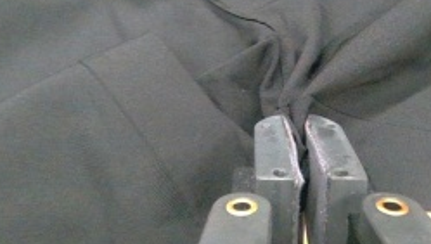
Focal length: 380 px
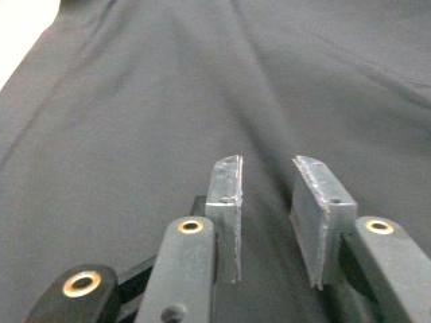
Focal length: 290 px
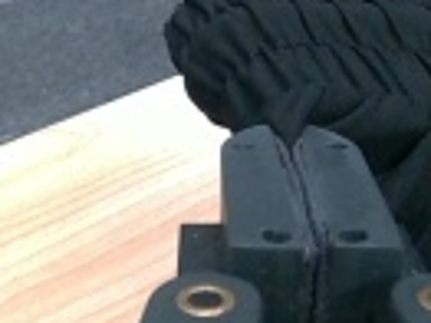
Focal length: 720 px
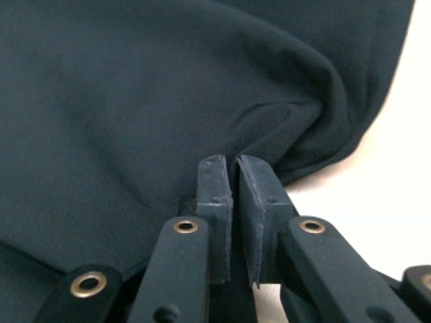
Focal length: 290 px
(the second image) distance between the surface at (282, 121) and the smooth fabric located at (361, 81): 6 centimetres
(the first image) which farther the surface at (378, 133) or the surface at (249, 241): the surface at (378, 133)
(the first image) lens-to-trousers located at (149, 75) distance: 13 centimetres
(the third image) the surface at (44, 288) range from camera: 36 centimetres
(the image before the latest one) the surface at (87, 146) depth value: 42 centimetres
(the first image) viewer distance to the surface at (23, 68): 15 centimetres
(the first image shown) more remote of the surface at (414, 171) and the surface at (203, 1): the surface at (203, 1)
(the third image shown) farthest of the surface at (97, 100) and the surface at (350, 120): the surface at (97, 100)
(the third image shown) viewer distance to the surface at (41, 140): 42 centimetres
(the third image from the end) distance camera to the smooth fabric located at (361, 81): 17 centimetres
